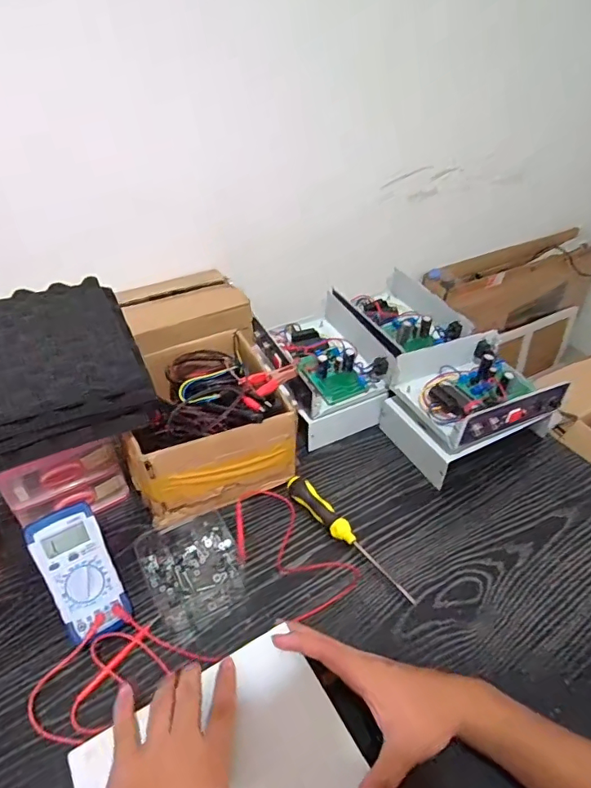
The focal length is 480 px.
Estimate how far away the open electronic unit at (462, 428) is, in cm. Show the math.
Edges: (413, 464), (571, 383)
Real size across the view ~ 26.4 cm
Size in pixels = sqrt((571 - 413)**2 + (464 - 383)**2) = 178 px
Distance from the camera = focal length * real size / size in pixels = 480 * 26.4 / 178 = 71.2 cm
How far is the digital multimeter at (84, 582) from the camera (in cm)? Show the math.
Edges: (53, 513), (103, 632)
Real size across the view ~ 14.0 cm
Size in pixels = sqrt((103 - 53)**2 + (632 - 513)**2) = 129 px
Distance from the camera = focal length * real size / size in pixels = 480 * 14.0 / 129 = 52.1 cm
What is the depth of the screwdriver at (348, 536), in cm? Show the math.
Edges: (290, 480), (415, 604)
Real size across the view ~ 22.0 cm
Size in pixels = sqrt((415 - 290)**2 + (604 - 480)**2) = 176 px
Distance from the camera = focal length * real size / size in pixels = 480 * 22.0 / 176 = 60.0 cm
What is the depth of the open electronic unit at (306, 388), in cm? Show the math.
Edges: (255, 316), (319, 449)
Real size across the view ~ 23.5 cm
Size in pixels = sqrt((319 - 255)**2 + (449 - 316)**2) = 148 px
Distance from the camera = focal length * real size / size in pixels = 480 * 23.5 / 148 = 76.2 cm
